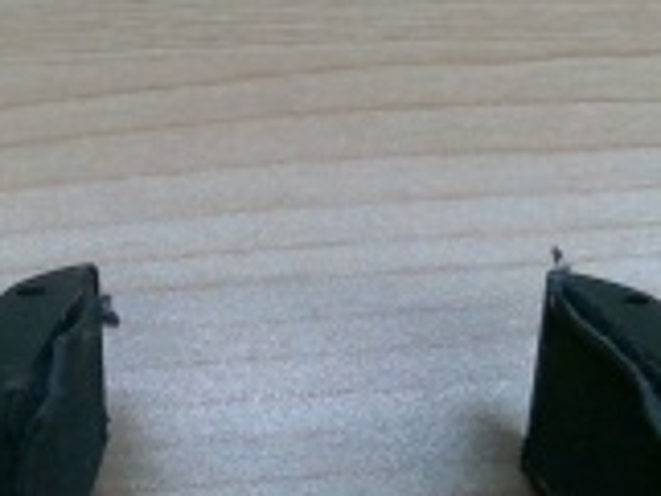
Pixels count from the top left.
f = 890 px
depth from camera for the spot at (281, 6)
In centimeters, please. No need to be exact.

15 centimeters.

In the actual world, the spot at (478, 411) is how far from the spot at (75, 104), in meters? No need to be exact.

0.07 meters.

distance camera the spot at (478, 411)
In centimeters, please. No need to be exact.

11 centimeters.

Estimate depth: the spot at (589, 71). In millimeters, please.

147 millimeters.

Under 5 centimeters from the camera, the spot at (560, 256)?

No.

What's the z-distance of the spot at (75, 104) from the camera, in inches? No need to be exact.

5 inches.

